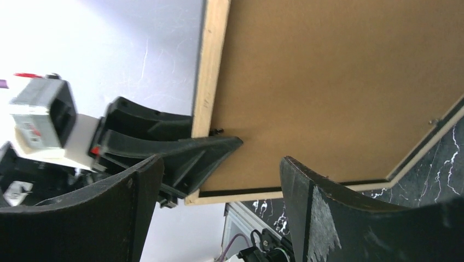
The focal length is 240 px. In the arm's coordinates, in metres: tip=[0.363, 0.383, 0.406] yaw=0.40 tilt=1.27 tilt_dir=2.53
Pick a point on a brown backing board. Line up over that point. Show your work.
Brown backing board: at (342, 71)
Going straight down, the gripper lands at: (450, 153)
Gap right in the picture ≈ 0.005 m (measured in the arm's xy plane; from this camera angle, the point appears left of the landing spot)
Gap up in the picture ≈ 0.078 m
Picture right, in the arm's axes = (cos(yaw), sin(yaw)) = (cos(0.40), sin(0.40)) = (0.921, 0.389)
Picture up, in the arm's axes = (-sin(yaw), cos(yaw)) = (-0.389, 0.921)
Move = gap right × picture right + gap up × picture up = 0.005 × (0.921, 0.389) + 0.078 × (-0.389, 0.921) = (-0.026, 0.074) m
Goal = tip + move = (0.363, 0.383) + (-0.026, 0.074) = (0.337, 0.457) m
Distance to move = √((-0.026)² + 0.074²) = 0.078 m
Lined up to begin with (within 0.02 m)? 0.078 ≥ 0.02, so no
